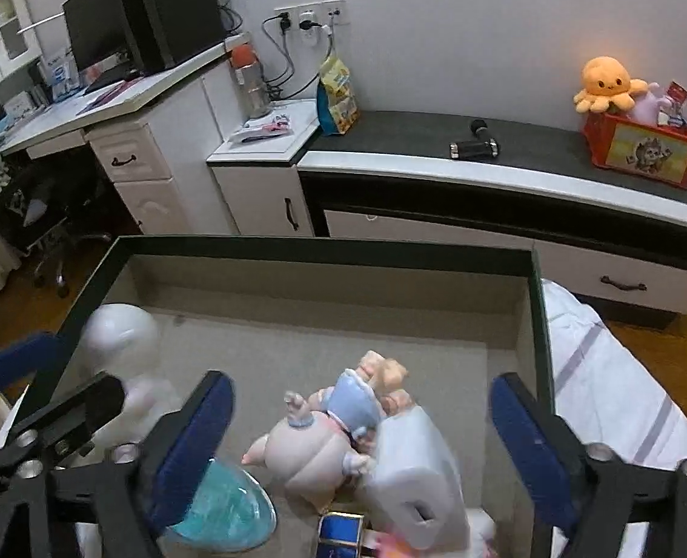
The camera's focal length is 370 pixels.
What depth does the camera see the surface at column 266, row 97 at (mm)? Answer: 1133 millimeters
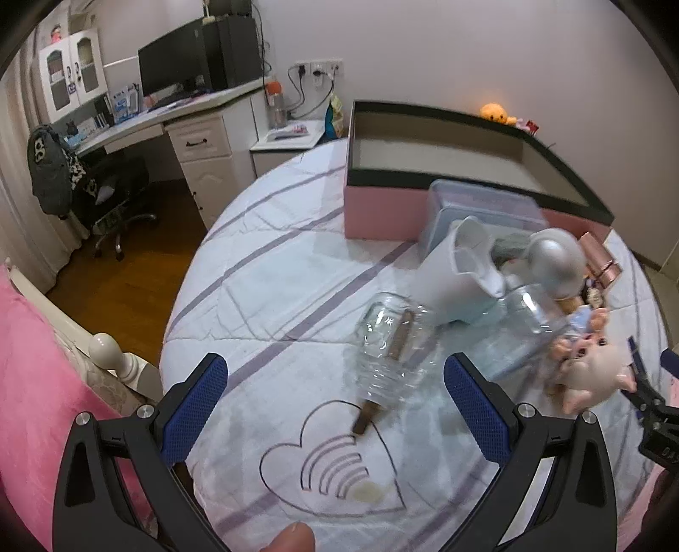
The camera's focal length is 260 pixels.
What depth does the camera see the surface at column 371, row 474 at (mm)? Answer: 96 millimeters
